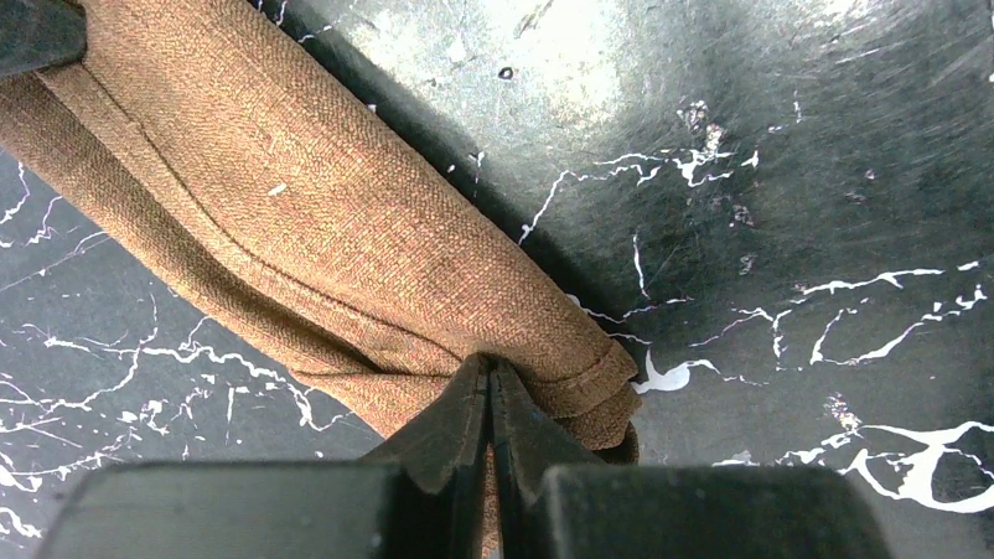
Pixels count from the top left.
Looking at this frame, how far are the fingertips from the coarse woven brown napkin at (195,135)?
0.099 metres
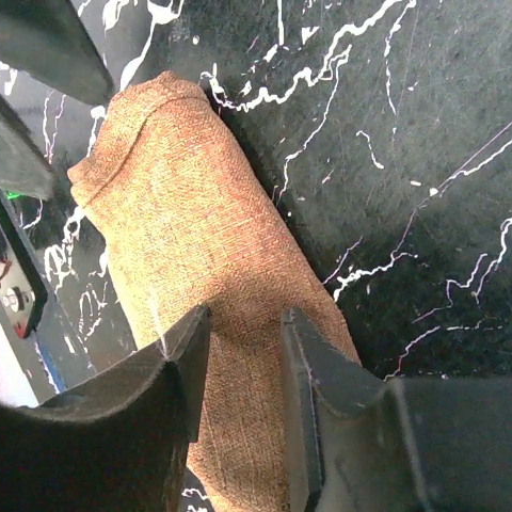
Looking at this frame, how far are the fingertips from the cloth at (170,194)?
0.047 metres
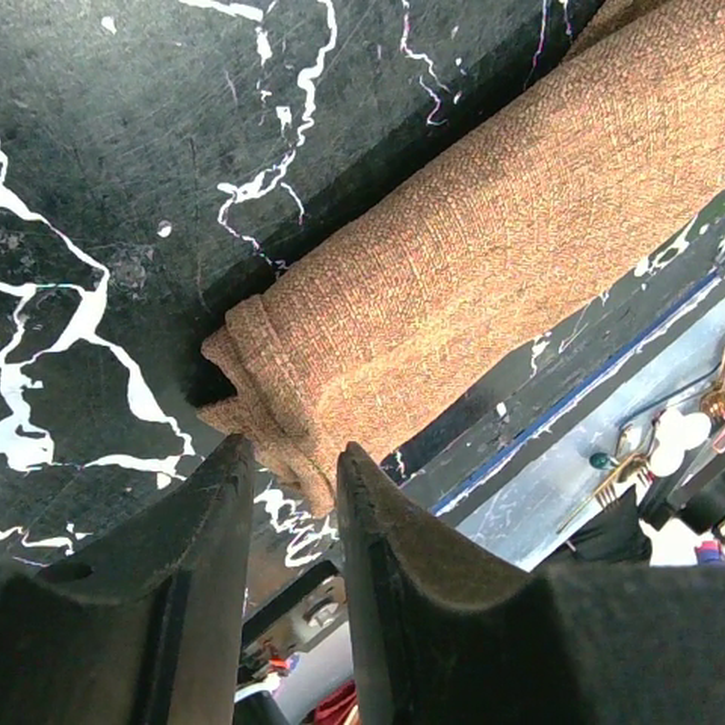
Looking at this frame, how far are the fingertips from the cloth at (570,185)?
0.087 metres
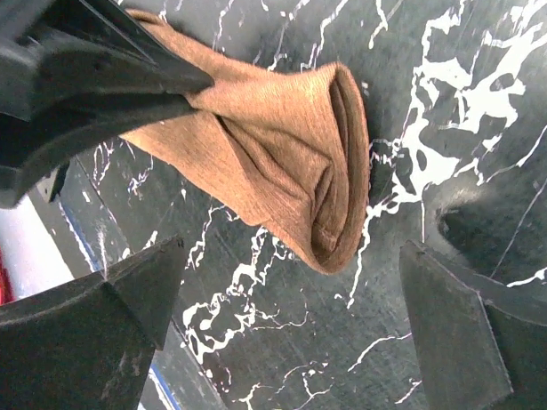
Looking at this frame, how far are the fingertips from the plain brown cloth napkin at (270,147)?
0.061 metres
